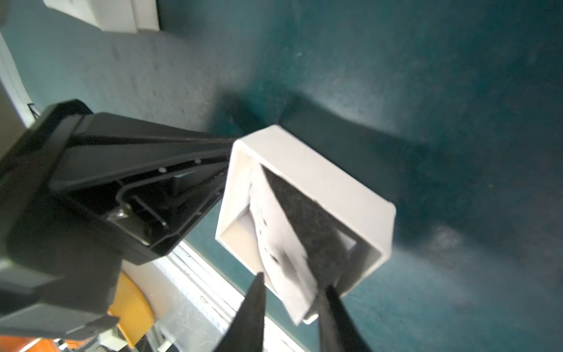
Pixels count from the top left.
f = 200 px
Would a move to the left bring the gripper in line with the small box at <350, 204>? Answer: no
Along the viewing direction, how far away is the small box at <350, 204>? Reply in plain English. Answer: The z-distance from the camera to the small box at <350, 204> is 0.081 m.
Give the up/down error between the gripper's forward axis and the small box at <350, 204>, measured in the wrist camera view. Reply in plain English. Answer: To line the gripper up with the small box at <350, 204> in its own frame, it must move 0.040 m up.
